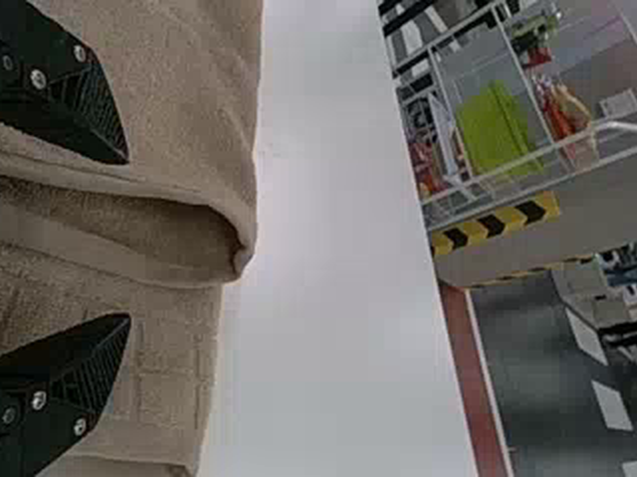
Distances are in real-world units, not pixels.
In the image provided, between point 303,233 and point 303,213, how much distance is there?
2.0 cm

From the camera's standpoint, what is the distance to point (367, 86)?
0.625m

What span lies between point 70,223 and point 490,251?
2.617 m

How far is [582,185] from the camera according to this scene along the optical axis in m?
2.086

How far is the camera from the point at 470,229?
2336 millimetres

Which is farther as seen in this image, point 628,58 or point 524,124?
point 628,58

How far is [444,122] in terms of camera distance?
7.456 ft

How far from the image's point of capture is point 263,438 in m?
0.262

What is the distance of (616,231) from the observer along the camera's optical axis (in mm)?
2420

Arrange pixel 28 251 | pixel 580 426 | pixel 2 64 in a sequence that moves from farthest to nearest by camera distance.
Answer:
pixel 580 426 → pixel 28 251 → pixel 2 64

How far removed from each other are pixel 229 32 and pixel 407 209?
32.8 centimetres

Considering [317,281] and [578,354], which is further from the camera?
[578,354]

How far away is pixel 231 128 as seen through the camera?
0.283 meters

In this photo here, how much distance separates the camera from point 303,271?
35.3 centimetres

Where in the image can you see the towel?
(188, 233)

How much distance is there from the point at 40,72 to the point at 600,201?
8.115 ft

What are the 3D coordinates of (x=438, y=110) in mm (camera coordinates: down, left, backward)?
(-671, -624, -2298)

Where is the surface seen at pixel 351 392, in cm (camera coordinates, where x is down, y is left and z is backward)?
(12.3, -2.5, -34.6)
